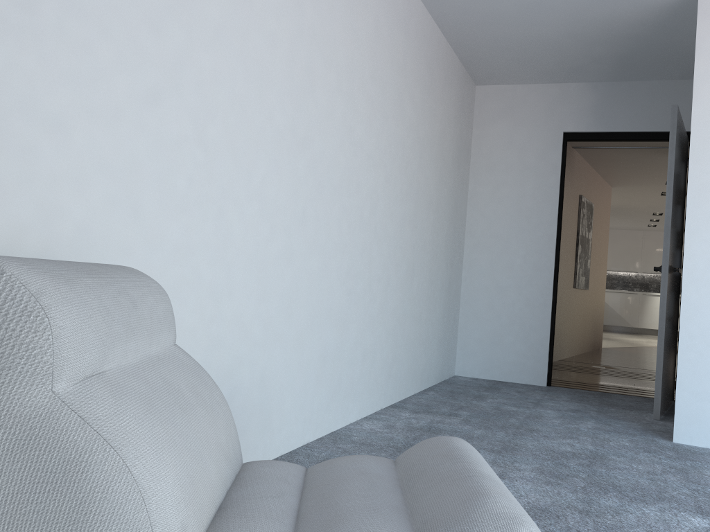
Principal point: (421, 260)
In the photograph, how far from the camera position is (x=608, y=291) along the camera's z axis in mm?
14671

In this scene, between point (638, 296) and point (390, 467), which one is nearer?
point (390, 467)

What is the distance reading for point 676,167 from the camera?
4.03 m

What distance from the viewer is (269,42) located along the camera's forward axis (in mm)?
2226

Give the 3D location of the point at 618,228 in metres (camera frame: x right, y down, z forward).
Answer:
(4.78, -0.76, 14.87)

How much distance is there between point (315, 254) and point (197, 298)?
78 cm

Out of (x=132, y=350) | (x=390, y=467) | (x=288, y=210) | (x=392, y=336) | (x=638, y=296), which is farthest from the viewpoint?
(x=638, y=296)

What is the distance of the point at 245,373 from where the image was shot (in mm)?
2201

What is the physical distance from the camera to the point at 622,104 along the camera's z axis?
16.1 ft

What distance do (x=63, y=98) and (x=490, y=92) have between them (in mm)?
4203

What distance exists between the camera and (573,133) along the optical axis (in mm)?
5029

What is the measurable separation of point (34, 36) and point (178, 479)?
3.49 ft

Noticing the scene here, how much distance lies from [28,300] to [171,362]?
0.39 meters

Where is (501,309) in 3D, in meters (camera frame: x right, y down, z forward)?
(0.66, 0.42, 5.09)

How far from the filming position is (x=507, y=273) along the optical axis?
5090 millimetres

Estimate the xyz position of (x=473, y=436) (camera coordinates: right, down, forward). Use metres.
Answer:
(0.26, 0.89, 3.05)

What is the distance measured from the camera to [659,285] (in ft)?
49.1

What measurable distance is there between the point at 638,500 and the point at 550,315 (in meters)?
2.75

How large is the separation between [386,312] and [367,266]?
0.42 m

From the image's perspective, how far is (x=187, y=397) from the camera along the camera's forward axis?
1.09 m

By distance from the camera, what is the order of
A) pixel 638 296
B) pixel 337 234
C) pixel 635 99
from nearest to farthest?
pixel 337 234 → pixel 635 99 → pixel 638 296

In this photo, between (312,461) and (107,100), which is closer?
(107,100)

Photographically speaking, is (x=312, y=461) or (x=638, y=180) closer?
(x=312, y=461)
